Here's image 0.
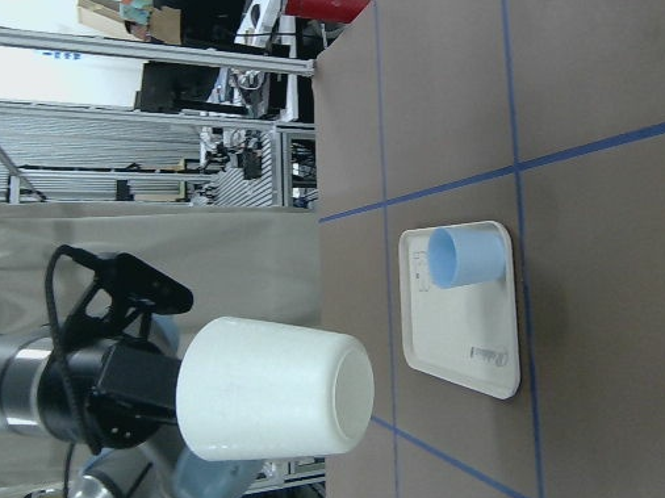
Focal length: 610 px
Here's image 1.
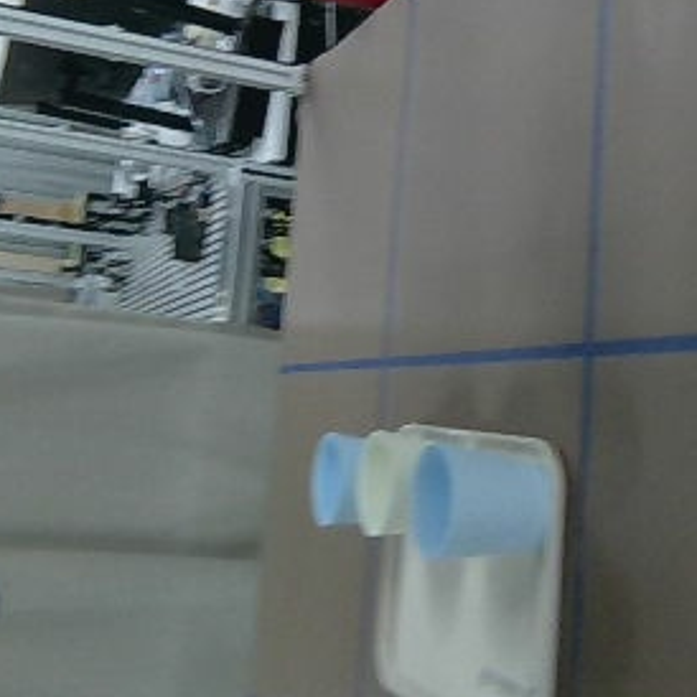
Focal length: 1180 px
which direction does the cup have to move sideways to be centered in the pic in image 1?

Left.

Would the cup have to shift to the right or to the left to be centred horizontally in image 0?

Left.

